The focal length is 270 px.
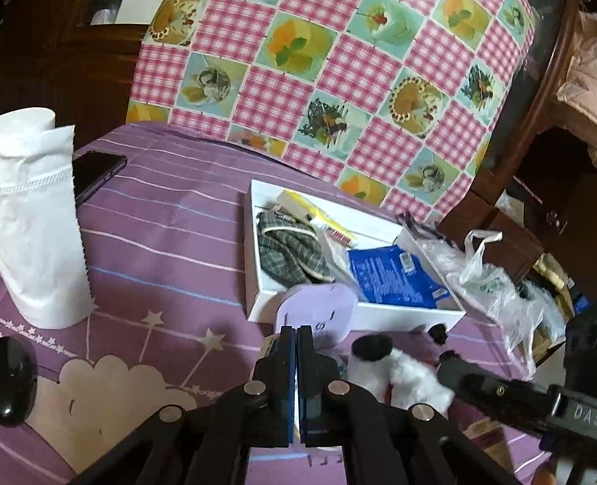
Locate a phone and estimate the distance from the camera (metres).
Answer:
(97, 172), 0.271 metres

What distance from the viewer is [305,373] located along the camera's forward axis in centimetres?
8.5

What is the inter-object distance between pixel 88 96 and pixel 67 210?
0.557 m

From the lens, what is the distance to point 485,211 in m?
0.606

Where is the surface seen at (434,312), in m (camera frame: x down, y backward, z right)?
(0.073, -0.260, 0.148)

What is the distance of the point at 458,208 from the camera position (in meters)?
0.601

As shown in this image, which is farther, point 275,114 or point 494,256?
point 494,256

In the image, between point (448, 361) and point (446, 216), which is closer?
point (448, 361)

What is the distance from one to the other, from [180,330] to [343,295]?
0.125m

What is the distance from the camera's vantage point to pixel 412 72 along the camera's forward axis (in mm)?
405

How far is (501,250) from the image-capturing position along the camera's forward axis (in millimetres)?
670

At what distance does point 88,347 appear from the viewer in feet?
0.439

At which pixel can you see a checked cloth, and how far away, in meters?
(332, 68), 0.416 meters

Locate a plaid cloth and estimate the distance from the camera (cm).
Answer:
[292,247], 24.4 cm

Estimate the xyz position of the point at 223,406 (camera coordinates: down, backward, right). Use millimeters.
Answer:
(48, -67, -22)

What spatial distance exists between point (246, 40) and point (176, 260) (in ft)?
1.349

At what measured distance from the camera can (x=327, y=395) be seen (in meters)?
0.073

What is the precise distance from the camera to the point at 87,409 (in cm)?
10.2

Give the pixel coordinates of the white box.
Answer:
[358,316]

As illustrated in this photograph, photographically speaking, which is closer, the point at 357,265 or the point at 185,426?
the point at 185,426

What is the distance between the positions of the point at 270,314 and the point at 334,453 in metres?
0.120

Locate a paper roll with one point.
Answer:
[29,219]
